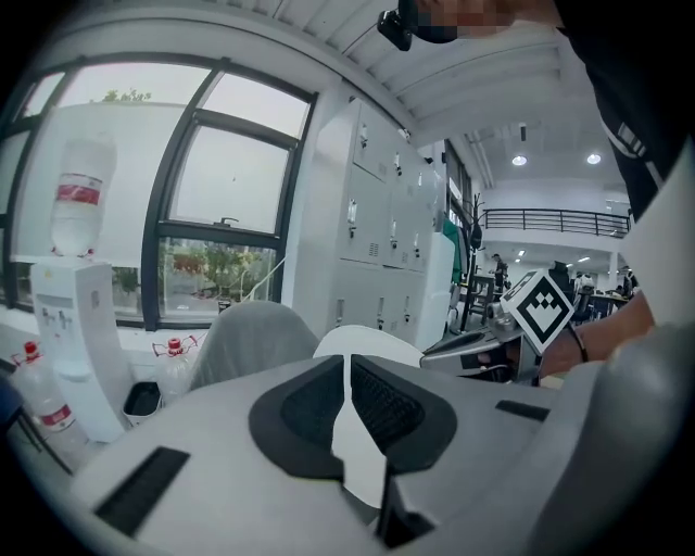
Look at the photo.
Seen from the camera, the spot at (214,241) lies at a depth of 0.980 metres.
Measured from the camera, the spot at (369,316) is 0.915 metres away.
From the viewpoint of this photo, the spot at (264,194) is 1.152 metres away.
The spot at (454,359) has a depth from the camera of 0.176 metres.
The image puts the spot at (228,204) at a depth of 1.003 metres.
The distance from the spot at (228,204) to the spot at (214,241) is 0.292 metres.
